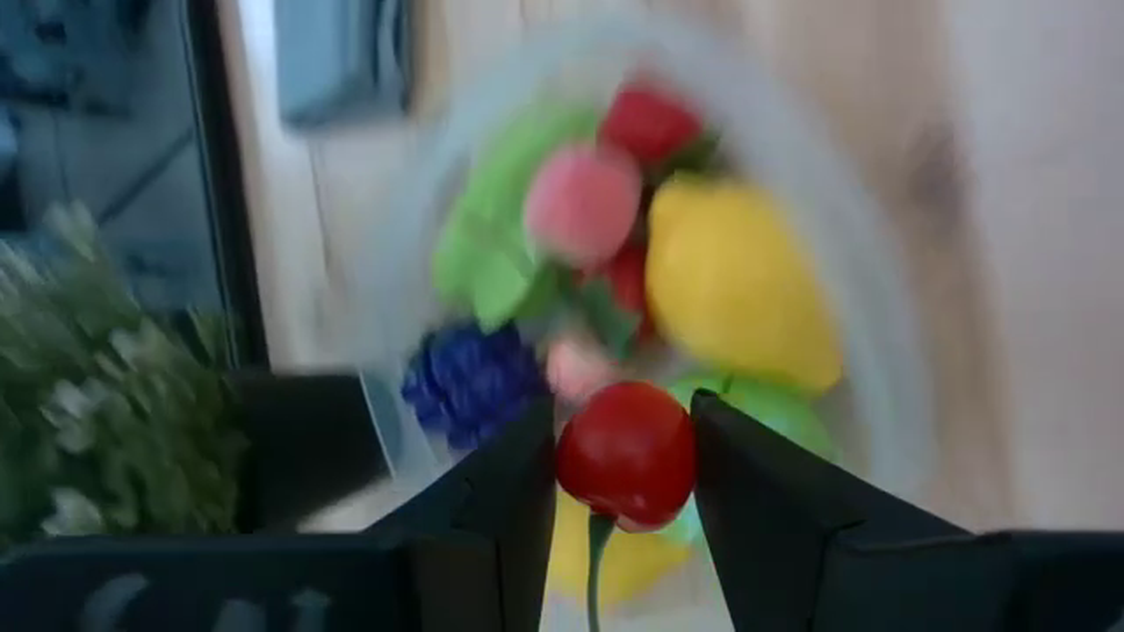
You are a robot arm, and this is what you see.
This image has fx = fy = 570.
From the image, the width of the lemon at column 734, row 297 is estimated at 41 millimetres.
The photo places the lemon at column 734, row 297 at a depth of 134 millimetres.
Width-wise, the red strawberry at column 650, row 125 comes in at 25 millimetres.
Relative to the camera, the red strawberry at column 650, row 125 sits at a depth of 156 millimetres.
